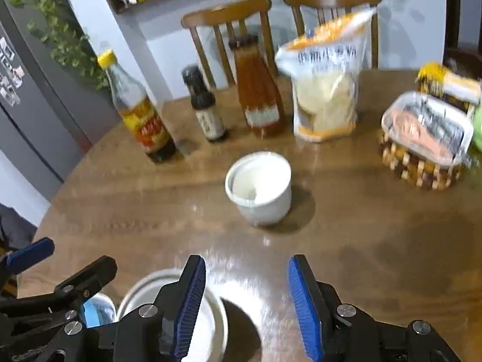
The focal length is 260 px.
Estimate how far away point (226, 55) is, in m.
1.165
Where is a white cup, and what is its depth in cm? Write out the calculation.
Location: (259, 186)
Endpoints: (257, 152), (259, 226)
Span in pixels = √((259 − 257)² + (226 − 152)²) = 74 px
Physical span ≈ 10.2 cm
Distance from the camera = focal length × physical span ÷ span in pixels = 260 × 10.2 ÷ 74 = 35.8 cm
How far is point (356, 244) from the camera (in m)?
0.306
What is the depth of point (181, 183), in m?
0.457
